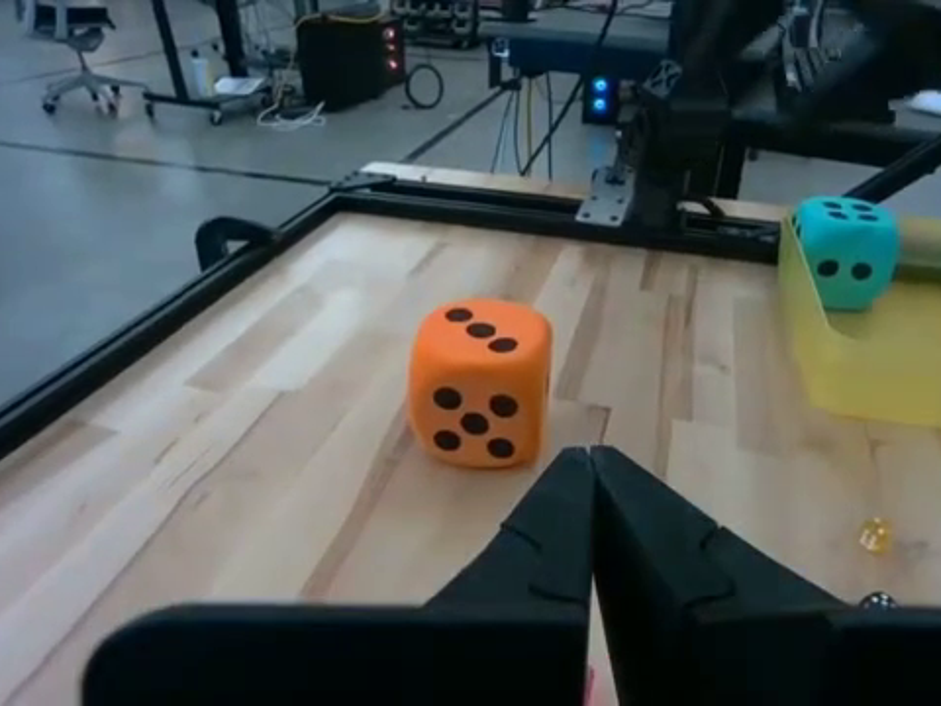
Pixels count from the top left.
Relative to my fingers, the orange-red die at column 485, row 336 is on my left.
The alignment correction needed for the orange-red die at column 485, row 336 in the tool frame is 4.0 cm to the left and 6.1 cm down.
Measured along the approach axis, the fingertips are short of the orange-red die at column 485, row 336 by 26.5 cm.
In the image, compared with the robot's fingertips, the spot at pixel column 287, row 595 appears lower.
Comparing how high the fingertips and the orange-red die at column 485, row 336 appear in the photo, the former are lower.
